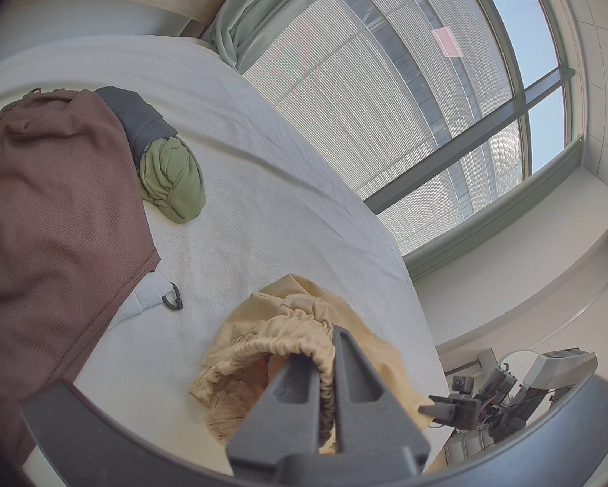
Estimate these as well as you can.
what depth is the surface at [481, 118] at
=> About 36.8 inches.
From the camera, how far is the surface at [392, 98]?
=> About 36.7 inches.
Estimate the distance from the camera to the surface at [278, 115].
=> About 34.1 inches.
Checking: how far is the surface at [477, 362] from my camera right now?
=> About 57.8 inches.
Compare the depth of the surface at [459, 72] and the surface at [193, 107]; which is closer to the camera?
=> The surface at [193, 107].
